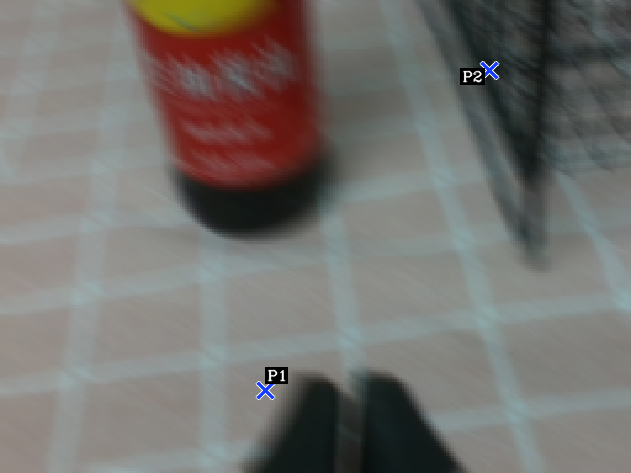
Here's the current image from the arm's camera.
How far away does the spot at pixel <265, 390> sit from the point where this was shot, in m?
Approx. 0.293 m
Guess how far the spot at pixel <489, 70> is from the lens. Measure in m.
Approx. 0.332 m
